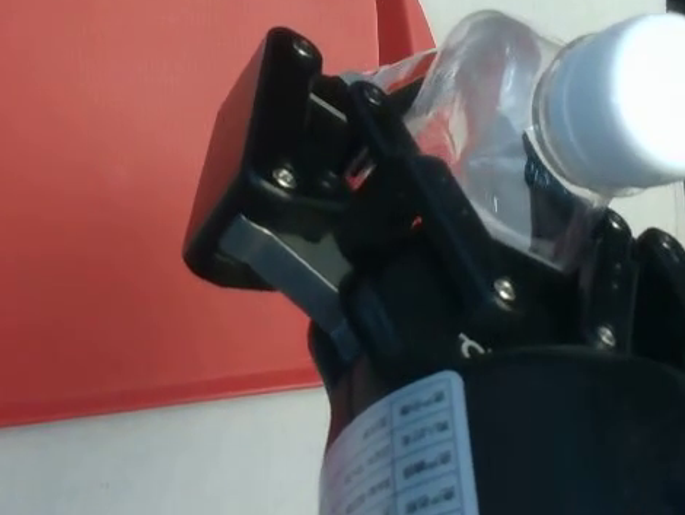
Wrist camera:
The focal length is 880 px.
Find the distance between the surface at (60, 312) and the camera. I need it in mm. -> ~491 mm
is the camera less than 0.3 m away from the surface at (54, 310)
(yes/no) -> no
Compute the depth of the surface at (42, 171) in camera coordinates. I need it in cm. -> ~48.4 cm
